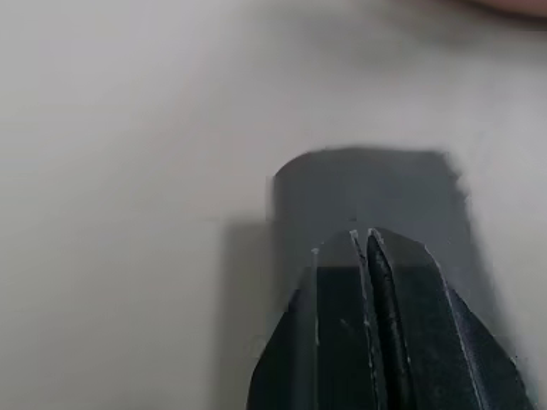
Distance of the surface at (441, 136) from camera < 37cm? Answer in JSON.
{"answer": true}
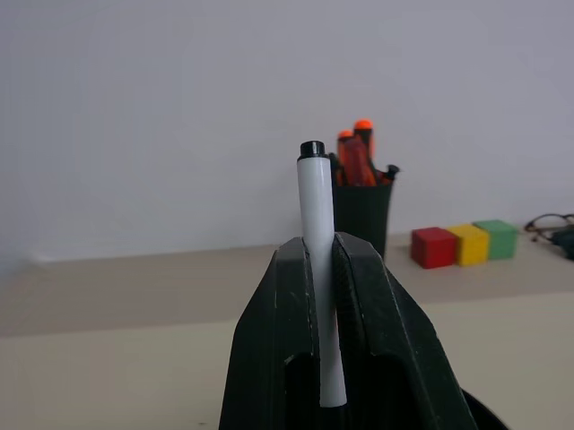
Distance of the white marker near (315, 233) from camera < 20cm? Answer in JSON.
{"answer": true}
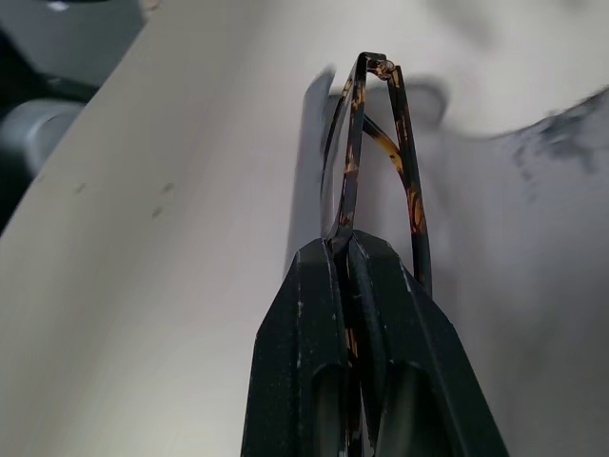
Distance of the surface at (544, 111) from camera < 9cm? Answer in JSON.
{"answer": false}
